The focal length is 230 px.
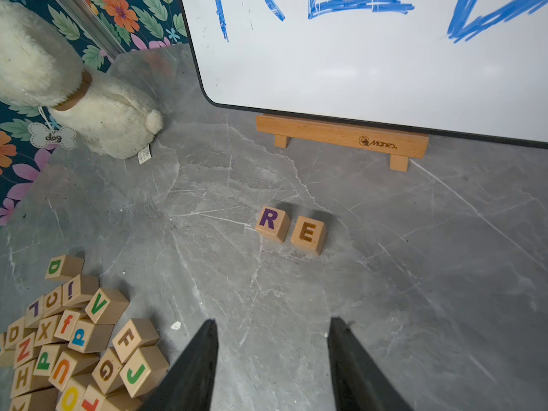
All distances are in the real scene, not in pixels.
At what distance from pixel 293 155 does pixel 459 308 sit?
0.23 meters

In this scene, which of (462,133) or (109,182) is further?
(109,182)

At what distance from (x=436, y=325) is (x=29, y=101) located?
53.8 cm

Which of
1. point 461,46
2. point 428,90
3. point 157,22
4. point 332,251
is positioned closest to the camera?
point 461,46

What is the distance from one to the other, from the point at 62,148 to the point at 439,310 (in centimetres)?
72.2

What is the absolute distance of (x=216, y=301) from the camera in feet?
0.90

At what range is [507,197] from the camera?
0.777 ft

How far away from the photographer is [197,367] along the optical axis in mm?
68

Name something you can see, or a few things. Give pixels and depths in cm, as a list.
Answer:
- grey marbled worktop (424, 266): 23.3 cm
- purple-R cube (271, 223): 26.1 cm

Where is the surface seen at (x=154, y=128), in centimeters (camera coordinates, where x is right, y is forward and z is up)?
(-20.8, 39.0, 12.5)

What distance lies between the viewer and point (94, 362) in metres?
0.28

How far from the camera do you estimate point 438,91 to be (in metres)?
0.21

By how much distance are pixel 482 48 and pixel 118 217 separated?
0.48 metres

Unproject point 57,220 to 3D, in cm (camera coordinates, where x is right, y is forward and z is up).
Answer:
(-40.1, 41.1, -2.5)

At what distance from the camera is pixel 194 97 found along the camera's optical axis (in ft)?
1.44

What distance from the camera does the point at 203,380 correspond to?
7.8 cm

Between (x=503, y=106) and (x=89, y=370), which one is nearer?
(x=503, y=106)

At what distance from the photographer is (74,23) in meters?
0.54
